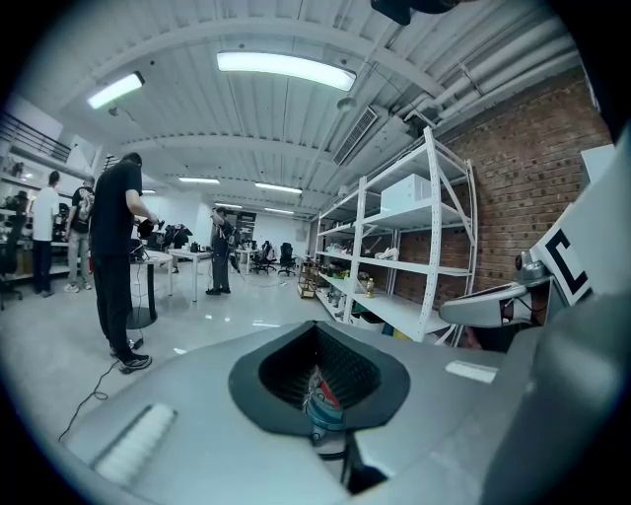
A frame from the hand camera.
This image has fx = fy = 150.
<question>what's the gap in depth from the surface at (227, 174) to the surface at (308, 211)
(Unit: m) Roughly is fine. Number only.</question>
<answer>1.8</answer>
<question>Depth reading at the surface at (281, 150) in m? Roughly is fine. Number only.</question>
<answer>2.3</answer>
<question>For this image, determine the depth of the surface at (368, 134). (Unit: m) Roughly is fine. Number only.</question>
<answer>1.6</answer>
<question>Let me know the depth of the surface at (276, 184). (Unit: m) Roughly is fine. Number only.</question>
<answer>3.5</answer>
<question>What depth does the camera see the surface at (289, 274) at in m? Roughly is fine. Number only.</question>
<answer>5.4</answer>
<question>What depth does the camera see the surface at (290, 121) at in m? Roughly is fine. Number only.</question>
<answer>1.8</answer>
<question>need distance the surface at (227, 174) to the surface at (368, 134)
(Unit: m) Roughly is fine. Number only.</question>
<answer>3.7</answer>
